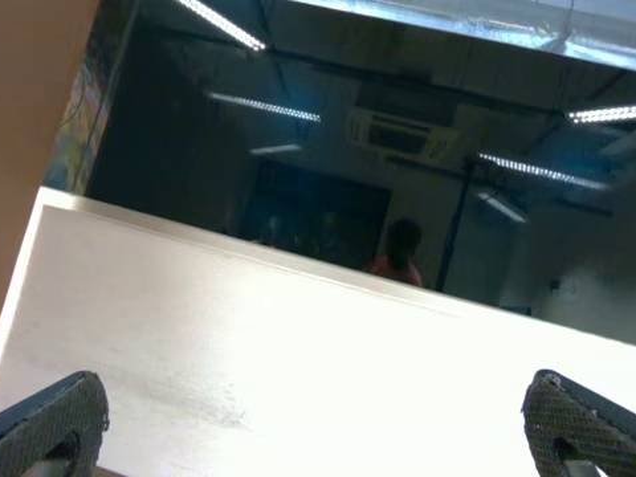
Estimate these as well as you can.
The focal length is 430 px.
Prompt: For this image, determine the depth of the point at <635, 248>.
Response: About 84.3cm from the camera.

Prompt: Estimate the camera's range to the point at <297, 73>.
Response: Its depth is about 94.7cm.

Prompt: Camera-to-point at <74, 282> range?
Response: 69.5cm, roughly.

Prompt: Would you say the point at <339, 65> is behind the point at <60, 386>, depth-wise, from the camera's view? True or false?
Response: true

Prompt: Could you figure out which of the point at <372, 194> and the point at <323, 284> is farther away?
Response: The point at <372, 194>, by depth.

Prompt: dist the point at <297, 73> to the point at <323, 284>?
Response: They're about 52.6cm apart.

